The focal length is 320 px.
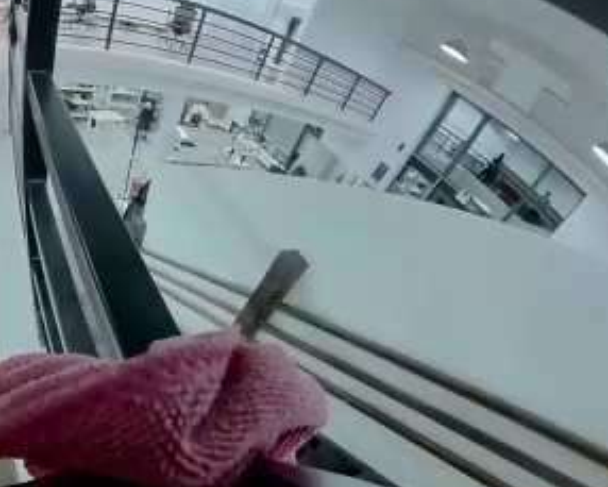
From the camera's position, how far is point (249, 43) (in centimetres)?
538.6

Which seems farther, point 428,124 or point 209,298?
point 428,124

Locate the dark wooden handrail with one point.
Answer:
[77, 222]

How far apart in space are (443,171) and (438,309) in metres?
7.14

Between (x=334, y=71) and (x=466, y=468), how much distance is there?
278.35 inches

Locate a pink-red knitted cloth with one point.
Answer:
[145,398]

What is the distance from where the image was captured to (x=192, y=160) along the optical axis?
248.19 inches

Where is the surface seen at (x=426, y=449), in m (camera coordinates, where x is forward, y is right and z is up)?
(1.503, 0.686, -0.994)

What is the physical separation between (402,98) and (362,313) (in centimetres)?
770.8

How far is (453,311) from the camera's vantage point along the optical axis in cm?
152.1

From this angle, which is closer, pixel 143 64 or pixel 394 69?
pixel 143 64

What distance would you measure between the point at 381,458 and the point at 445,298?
3.077ft

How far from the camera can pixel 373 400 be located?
1.74 metres

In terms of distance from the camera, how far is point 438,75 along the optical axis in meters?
7.52

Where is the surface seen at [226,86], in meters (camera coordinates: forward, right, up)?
(5.164, -1.133, 2.633)

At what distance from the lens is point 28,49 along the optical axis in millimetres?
305

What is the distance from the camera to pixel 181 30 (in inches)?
177.43

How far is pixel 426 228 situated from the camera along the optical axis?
163.0cm

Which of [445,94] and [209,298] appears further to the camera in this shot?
[445,94]
